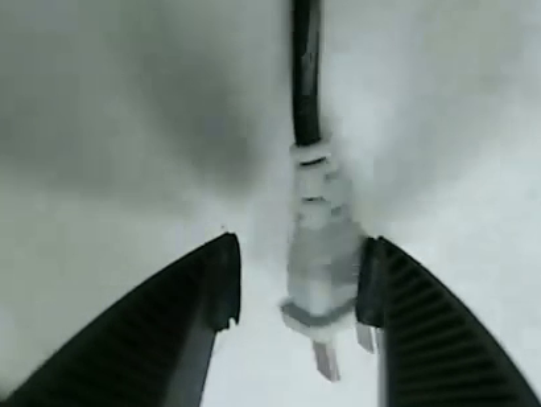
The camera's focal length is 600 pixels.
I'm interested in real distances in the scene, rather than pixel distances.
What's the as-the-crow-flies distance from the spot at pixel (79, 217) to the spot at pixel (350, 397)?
The spot at pixel (79, 217) and the spot at pixel (350, 397) are 0.080 m apart.
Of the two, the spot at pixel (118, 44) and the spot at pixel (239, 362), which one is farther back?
Comparing the spot at pixel (118, 44) with the spot at pixel (239, 362), the object at greater depth is the spot at pixel (239, 362).
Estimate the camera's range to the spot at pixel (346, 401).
The distance between the camera and the spot at pixel (346, 401) comes out to 0.154 m.
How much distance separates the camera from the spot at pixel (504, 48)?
The photo places the spot at pixel (504, 48) at a depth of 0.104 m.
